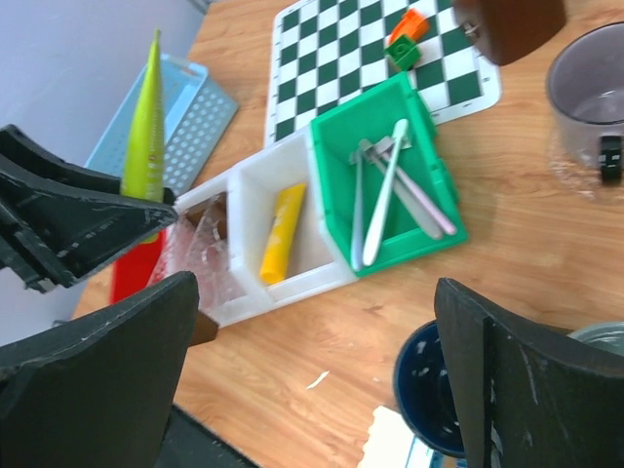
The lateral correction needed for the dark blue mug is to the right.
Projected onto the approach axis, the distance from the fingertips to the yellow tube near (291,195) comes to 12 inches.
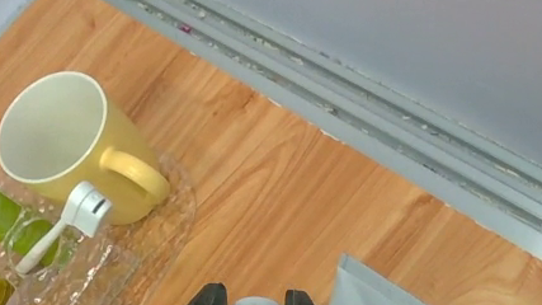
The lateral correction needed for the pale yellow mug is to the left.
Projected onto the approach axis, the distance from the fingertips to the pale yellow mug comes to 8 inches.
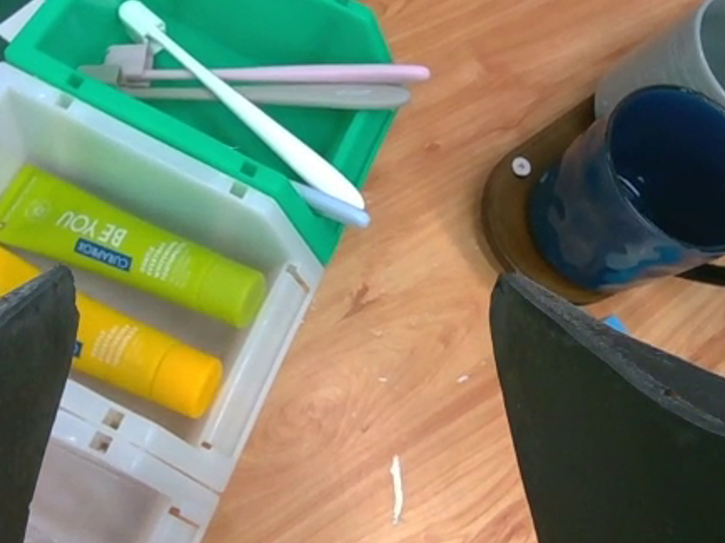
The lateral correction needed for the green tube near (49,218) is to the left.
Projected onto the approach axis, the distance from the fingertips to the yellow tube near (132,355) comes to 3 inches.
